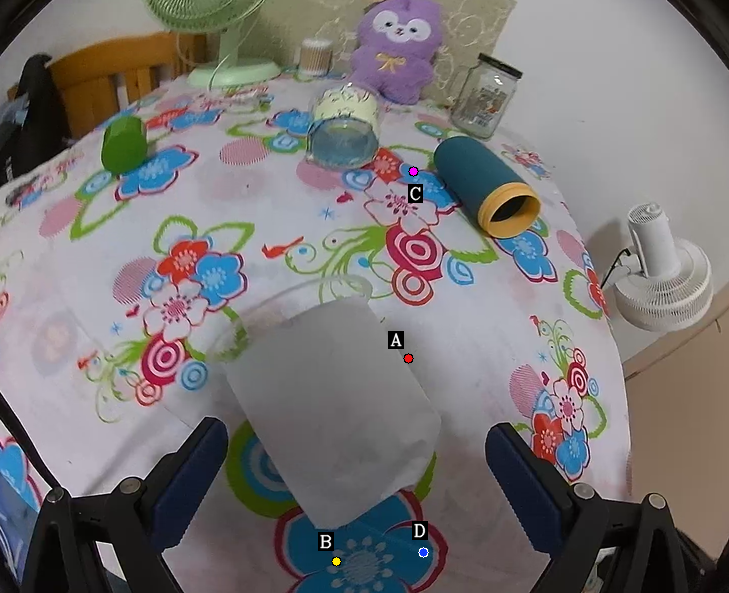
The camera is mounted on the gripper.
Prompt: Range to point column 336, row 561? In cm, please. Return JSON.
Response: {"result_cm": 10.4}

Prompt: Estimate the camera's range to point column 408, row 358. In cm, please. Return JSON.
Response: {"result_cm": 17.6}

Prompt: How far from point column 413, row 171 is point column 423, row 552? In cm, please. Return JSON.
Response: {"result_cm": 31.1}

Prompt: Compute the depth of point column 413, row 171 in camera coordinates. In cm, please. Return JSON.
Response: {"result_cm": 29.5}

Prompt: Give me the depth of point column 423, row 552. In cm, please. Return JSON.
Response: {"result_cm": 11.3}

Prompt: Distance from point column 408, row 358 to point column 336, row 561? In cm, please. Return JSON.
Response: {"result_cm": 11.8}

